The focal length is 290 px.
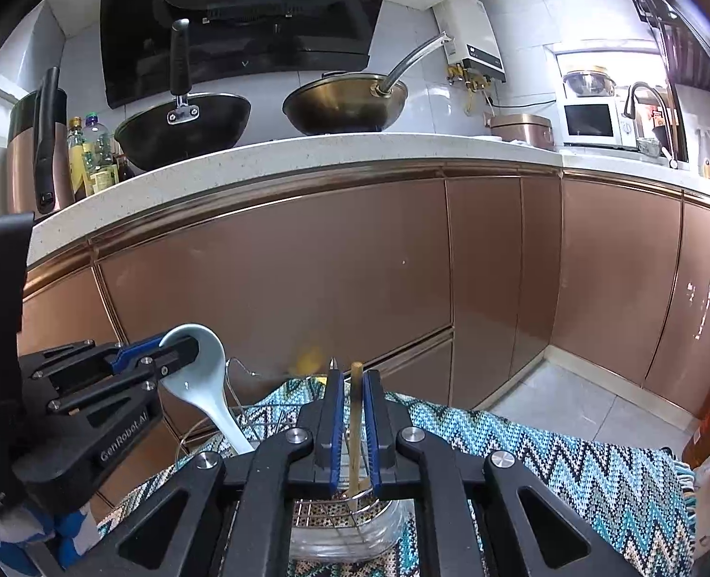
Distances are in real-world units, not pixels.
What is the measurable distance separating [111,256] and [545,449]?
0.554 m

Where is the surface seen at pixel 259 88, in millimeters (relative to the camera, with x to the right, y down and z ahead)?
(-311, -669, 763)

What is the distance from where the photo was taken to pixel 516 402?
845 millimetres

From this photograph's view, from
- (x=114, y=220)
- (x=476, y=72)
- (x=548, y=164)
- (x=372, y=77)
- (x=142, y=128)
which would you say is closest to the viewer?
(x=114, y=220)

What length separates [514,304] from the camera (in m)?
0.717

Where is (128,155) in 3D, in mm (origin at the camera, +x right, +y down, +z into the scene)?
(-485, -297, 436)

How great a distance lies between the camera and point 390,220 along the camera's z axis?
454 mm

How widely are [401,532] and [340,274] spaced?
1.130ft

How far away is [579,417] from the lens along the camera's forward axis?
69.7cm

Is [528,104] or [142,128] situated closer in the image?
[142,128]

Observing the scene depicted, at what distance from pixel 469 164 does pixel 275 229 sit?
39.5 cm

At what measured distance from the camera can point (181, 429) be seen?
0.361m

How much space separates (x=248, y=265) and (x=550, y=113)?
1569 millimetres

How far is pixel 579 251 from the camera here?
756 millimetres

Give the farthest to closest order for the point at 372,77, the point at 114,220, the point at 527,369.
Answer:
1. the point at 527,369
2. the point at 372,77
3. the point at 114,220

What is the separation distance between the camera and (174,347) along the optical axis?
0.500ft

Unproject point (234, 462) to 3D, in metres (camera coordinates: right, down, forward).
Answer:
(-0.033, 0.047, 0.064)

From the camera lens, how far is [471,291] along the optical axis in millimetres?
598

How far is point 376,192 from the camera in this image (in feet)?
1.407

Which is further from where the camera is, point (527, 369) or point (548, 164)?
point (527, 369)

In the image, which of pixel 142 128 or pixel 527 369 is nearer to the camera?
pixel 142 128

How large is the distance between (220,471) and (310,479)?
2.3 centimetres

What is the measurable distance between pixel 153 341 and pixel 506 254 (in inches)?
27.70
